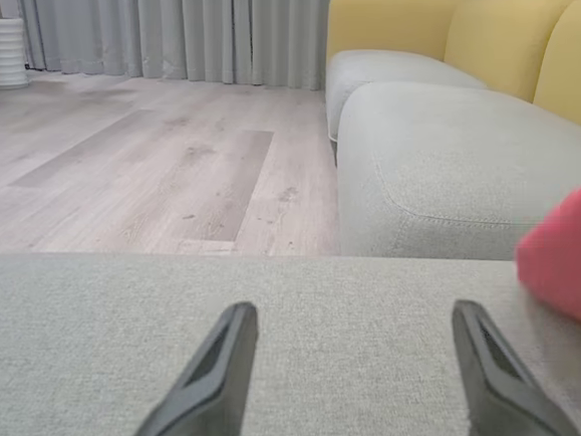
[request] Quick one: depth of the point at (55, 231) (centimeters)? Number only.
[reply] 129.8
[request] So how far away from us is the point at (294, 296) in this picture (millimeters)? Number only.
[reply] 328
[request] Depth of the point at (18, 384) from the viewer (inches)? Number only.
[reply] 9.9
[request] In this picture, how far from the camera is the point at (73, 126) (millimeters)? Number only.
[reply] 2278
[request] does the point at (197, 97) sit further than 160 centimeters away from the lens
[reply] Yes.
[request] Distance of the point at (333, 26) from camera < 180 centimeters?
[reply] No.
